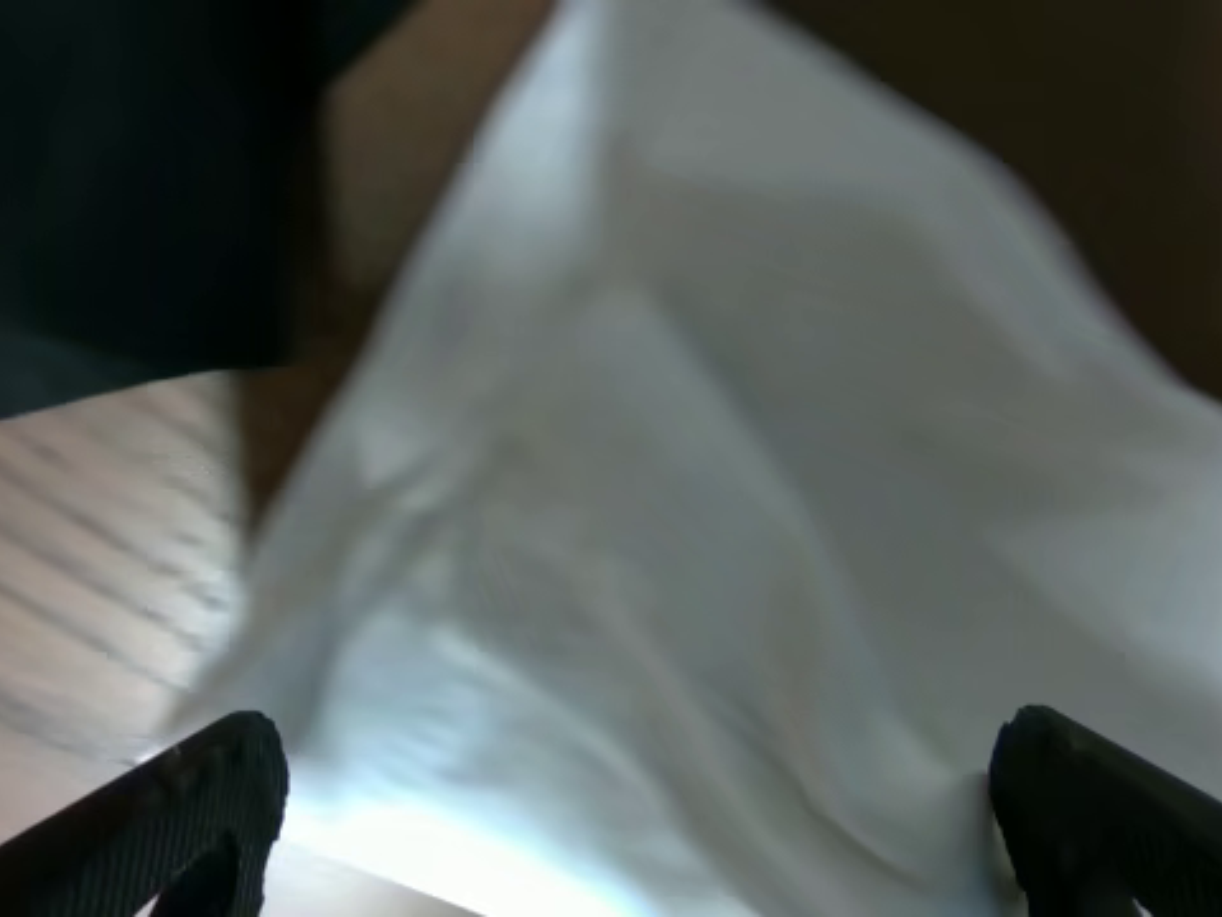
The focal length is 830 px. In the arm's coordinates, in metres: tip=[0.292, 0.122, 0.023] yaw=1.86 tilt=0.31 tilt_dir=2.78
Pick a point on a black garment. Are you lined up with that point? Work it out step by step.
Black garment: at (62, 136)
Going straight down, the gripper lands at: (595, 630)
Offset right in the picture ≈ -0.053 m
Offset up in the picture ≈ 0.066 m
Picture right, in the arm's axes = (cos(yaw), sin(yaw)) = (cos(1.86), sin(1.86)) = (-0.285, 0.958)
Picture up, in the arm's axes = (-sin(yaw), cos(yaw)) = (-0.958, -0.285)
Move = offset right × picture right + offset up × picture up = -0.053 × (-0.285, 0.958) + 0.066 × (-0.958, -0.285) = (-0.048, -0.070) m
Target = tip + move = (0.292, 0.122) + (-0.048, -0.070) = (0.244, 0.052) m
Distance to move = √((-0.048)² + (-0.070)²) = 0.085 m
Lined up (within 0.02 m)? 0.085 ≥ 0.02, so no
